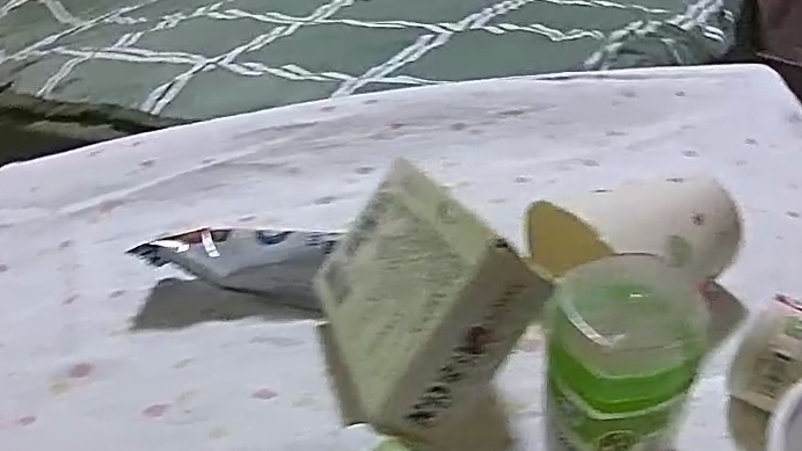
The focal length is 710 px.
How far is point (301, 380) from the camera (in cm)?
30.0
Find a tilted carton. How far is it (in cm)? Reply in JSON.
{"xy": [422, 311], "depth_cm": 23.9}
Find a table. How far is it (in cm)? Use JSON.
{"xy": [68, 375], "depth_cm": 29.8}
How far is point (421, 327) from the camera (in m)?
0.237
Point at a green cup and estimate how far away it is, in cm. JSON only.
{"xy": [625, 363], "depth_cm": 22.5}
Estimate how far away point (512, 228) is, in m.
0.391
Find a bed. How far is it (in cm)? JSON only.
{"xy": [323, 27], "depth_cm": 127.4}
